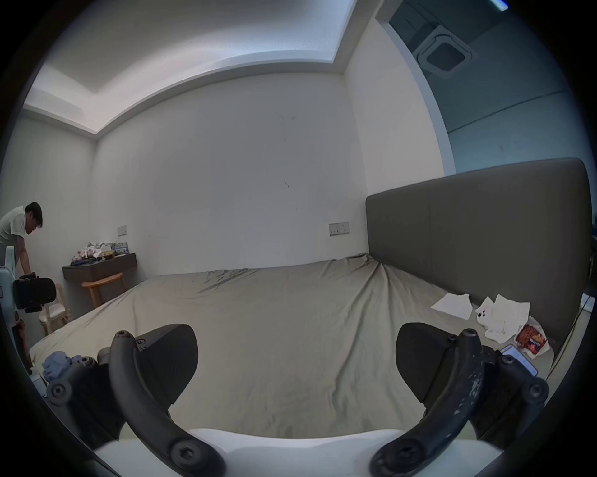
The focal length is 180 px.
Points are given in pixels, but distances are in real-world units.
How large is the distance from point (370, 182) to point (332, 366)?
1357 millimetres

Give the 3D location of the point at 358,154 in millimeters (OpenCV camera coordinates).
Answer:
(526, -745, 1387)

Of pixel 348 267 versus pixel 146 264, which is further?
pixel 146 264

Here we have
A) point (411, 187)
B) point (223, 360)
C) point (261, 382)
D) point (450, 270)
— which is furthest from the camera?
point (411, 187)

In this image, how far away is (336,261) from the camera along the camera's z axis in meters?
1.386

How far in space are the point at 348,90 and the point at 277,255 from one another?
5.722 ft

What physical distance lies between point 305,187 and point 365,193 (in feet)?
1.741

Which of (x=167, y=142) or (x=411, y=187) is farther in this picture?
(x=167, y=142)

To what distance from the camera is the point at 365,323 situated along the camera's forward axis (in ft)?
1.773

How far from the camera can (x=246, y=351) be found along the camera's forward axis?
45.4 cm

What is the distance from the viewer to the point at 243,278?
116.7 centimetres

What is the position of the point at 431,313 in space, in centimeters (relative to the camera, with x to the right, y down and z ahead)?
(48.4, 27.2, 48.5)

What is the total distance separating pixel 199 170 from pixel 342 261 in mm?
1422

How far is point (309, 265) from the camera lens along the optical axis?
53.65 inches

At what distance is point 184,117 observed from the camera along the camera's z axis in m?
1.209

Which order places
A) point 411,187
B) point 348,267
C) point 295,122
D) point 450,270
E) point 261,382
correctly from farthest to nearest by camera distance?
point 295,122 → point 348,267 → point 411,187 → point 450,270 → point 261,382

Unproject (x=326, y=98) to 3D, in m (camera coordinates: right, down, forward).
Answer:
(0.258, -1.327, 1.308)

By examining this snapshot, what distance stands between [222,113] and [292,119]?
64.6 centimetres

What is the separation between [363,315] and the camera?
0.587 metres

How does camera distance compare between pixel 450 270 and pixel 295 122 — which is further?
pixel 295 122

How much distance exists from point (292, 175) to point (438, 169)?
3.426 feet

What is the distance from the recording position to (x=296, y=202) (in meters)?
1.391

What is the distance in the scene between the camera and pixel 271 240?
4.607 feet
